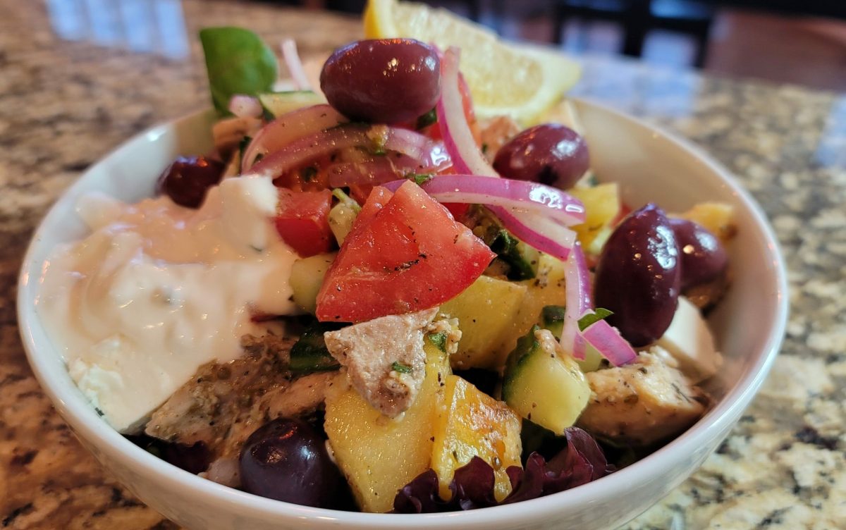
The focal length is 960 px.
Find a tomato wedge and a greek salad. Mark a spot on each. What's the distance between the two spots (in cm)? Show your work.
Tomato wedge: at (400, 259), depth ≈ 18.2 cm
Greek salad: at (386, 292), depth ≈ 18.2 cm
Difference across the image ≈ 0.7 cm
Depth difference = 18.2 − 18.2 = 0.0 cm
Straight-line distance = √(difference across the image² + depth difference²) = √(0.7² + 0.0²) = 0.7 cm
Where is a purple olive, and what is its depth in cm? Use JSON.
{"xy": [639, 276], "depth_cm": 19.7}
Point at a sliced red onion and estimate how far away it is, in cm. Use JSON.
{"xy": [347, 142], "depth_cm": 20.6}
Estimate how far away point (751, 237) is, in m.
0.225
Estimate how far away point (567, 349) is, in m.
0.189
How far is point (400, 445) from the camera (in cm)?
17.3
